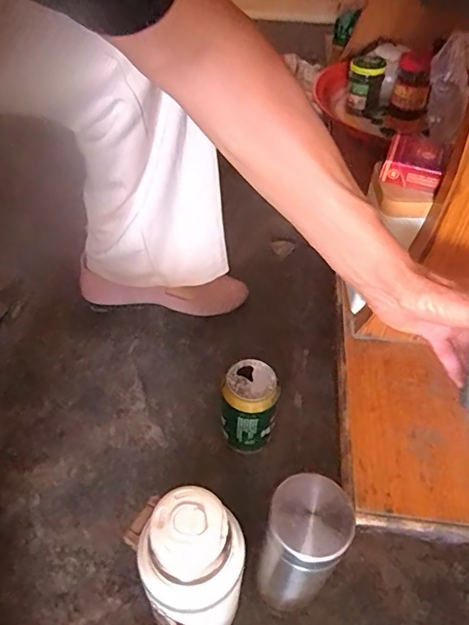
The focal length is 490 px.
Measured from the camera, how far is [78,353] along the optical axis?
0.688 meters

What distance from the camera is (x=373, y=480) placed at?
1.443 ft

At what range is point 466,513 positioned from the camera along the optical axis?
0.423 metres

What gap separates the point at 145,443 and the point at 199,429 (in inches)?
2.64

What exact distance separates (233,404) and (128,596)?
213 mm

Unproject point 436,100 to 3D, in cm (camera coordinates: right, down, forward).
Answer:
(21.1, -22.1, 51.1)

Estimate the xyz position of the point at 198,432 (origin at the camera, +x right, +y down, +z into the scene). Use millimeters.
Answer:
(-45, 149, 608)

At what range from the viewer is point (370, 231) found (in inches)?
14.42

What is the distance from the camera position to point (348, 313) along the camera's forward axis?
1.930 feet

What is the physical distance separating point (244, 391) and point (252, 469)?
0.118 m

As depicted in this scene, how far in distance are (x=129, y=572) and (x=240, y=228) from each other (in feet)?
1.868

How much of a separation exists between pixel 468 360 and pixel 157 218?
36.2cm

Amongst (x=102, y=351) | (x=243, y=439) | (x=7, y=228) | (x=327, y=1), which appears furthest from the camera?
(x=327, y=1)

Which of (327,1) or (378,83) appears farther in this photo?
(327,1)

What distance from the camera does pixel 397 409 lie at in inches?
19.54

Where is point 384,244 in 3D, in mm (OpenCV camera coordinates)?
(112, -51, 367)

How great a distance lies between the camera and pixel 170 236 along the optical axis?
59.6cm

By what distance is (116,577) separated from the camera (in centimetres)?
49.4

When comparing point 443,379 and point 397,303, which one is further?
point 443,379

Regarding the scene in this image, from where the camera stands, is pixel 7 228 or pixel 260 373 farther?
pixel 7 228

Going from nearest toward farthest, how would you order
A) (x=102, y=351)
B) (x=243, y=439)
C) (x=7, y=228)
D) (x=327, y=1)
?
(x=243, y=439) < (x=102, y=351) < (x=7, y=228) < (x=327, y=1)

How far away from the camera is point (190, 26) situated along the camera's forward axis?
0.315 m

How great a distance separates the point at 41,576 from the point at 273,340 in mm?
403
